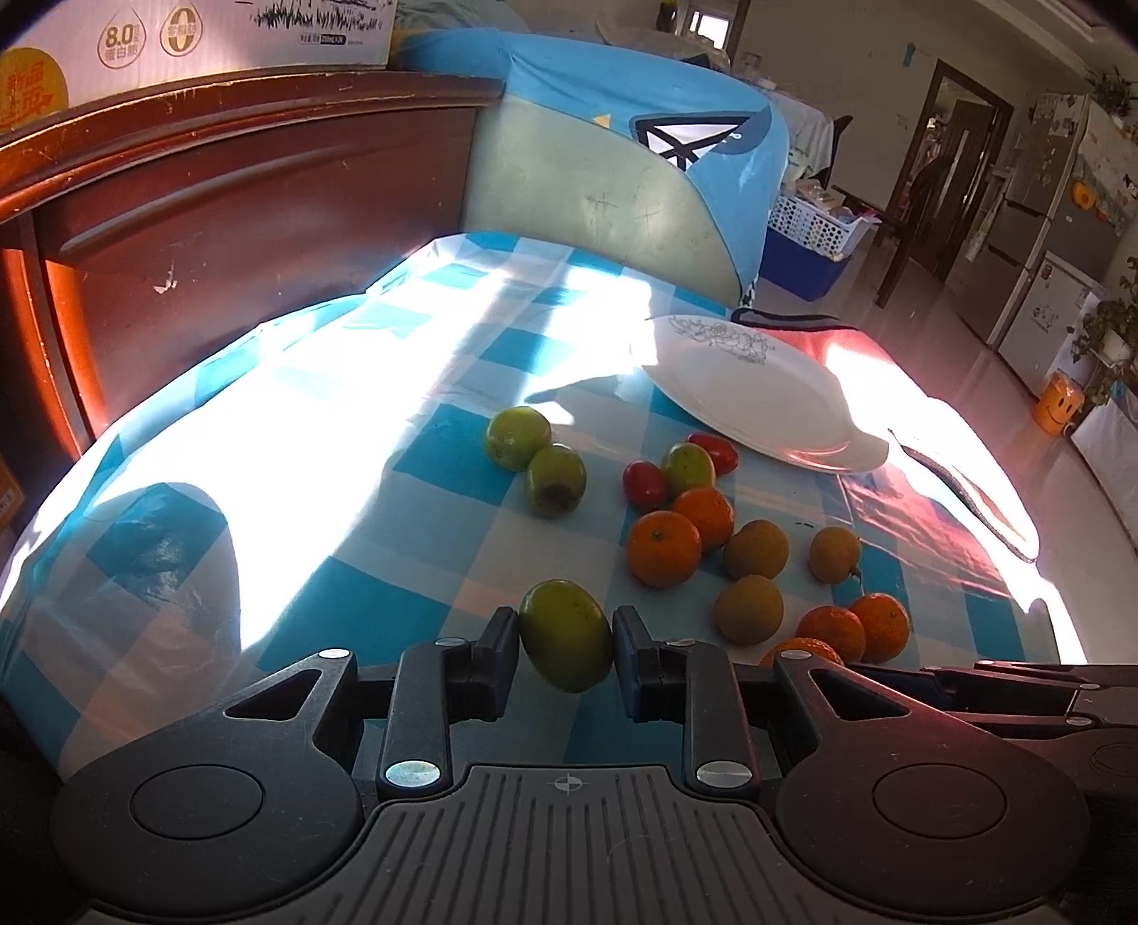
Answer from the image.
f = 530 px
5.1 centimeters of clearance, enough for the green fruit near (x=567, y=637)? yes
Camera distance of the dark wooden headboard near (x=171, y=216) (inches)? 6.9
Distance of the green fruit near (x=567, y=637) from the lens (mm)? 138
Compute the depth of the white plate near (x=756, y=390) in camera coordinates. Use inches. 14.8
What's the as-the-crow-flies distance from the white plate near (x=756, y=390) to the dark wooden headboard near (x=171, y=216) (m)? 0.391
